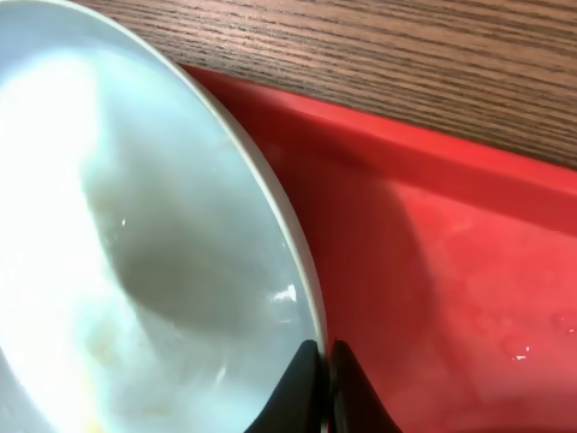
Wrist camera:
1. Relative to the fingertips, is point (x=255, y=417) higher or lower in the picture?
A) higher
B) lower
B) lower
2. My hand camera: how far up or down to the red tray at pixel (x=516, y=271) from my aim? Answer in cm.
up 1.3 cm
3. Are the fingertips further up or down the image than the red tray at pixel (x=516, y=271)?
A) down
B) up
A) down
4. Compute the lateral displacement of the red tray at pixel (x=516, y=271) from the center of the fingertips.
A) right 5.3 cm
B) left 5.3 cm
A) right 5.3 cm
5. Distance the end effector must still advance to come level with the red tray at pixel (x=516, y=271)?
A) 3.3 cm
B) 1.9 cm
B) 1.9 cm
